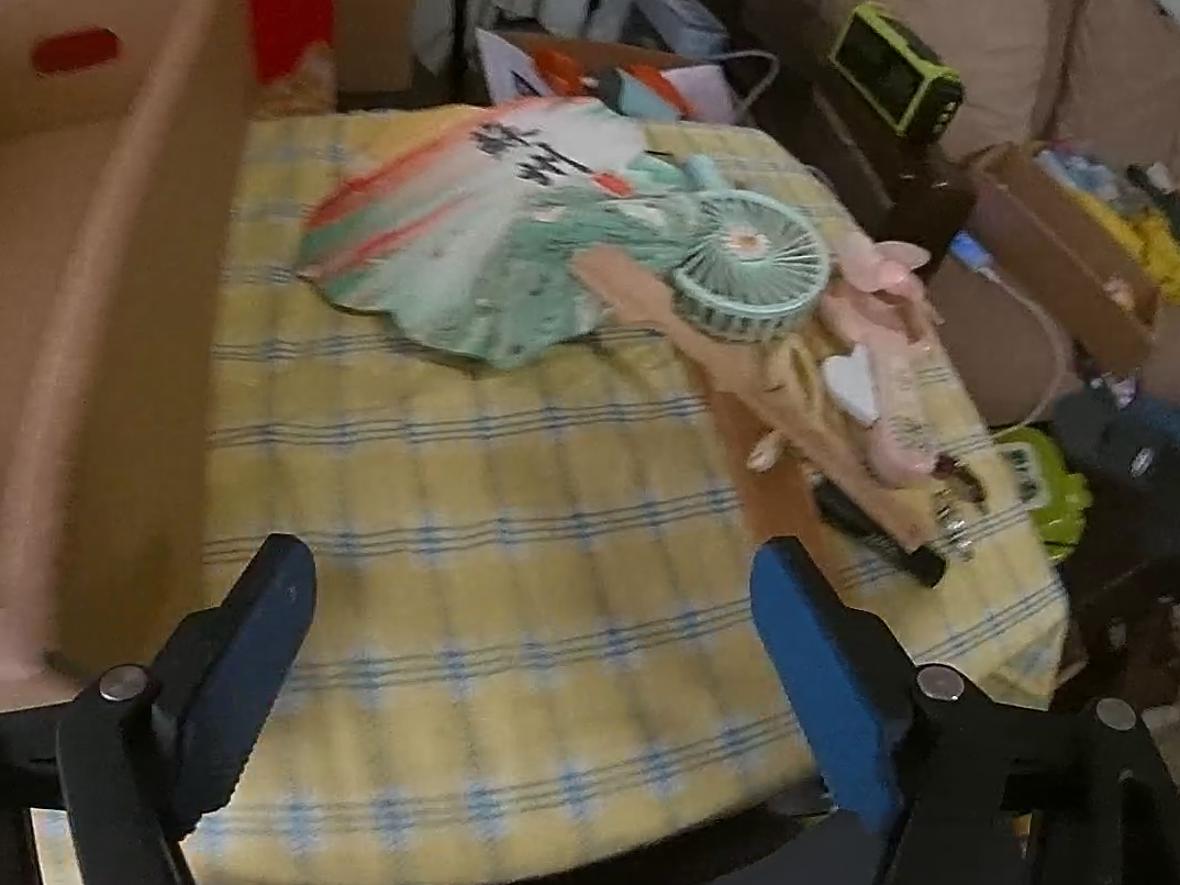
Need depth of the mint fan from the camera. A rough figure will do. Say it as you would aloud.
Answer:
thirty-two centimetres
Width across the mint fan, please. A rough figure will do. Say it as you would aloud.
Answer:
seven centimetres
